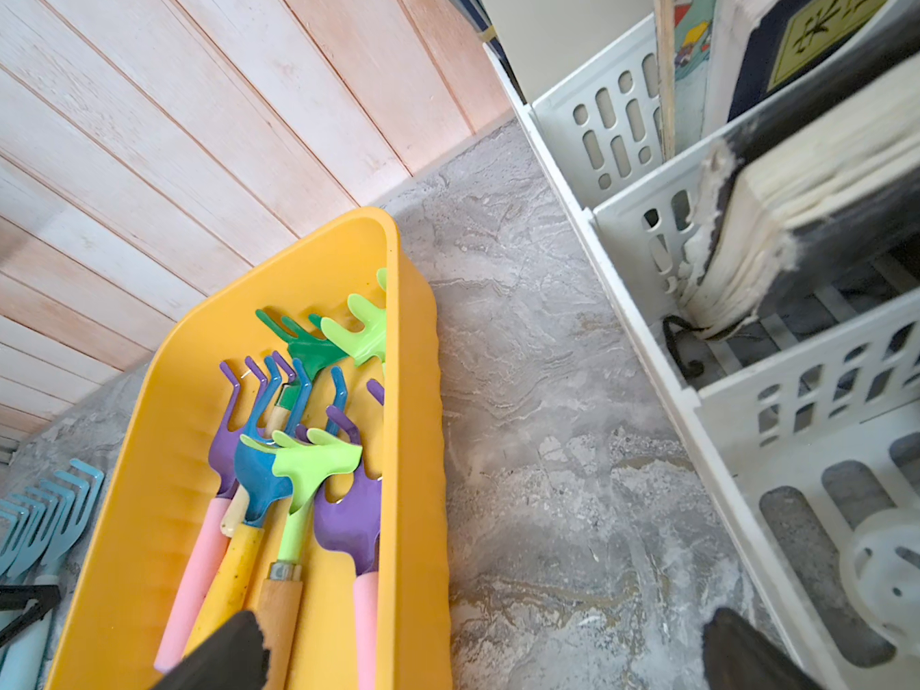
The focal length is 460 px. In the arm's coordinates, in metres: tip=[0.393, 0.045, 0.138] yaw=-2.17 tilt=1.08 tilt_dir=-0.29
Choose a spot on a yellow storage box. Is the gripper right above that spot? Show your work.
Yellow storage box: at (417, 467)
Spot straight below the gripper: (644, 654)
Gap right in the image ≈ -0.078 m
Gap up in the image ≈ 0.070 m
Image right, in the arm's axes = (cos(yaw), sin(yaw)) = (cos(-2.17), sin(-2.17)) = (-0.564, -0.826)
Image up, in the arm's axes = (-sin(yaw), cos(yaw)) = (0.826, -0.564)
Move = gap right × image right + gap up × image up = -0.078 × (-0.564, -0.826) + 0.070 × (0.826, -0.564) = (0.102, 0.025) m
New position = tip + move = (0.393, 0.045) + (0.102, 0.025) = (0.495, 0.070) m
Length of the move = √(0.102² + 0.025²) = 0.105 m
Lined up (within 0.02 m)? 0.105 ≥ 0.02, so no
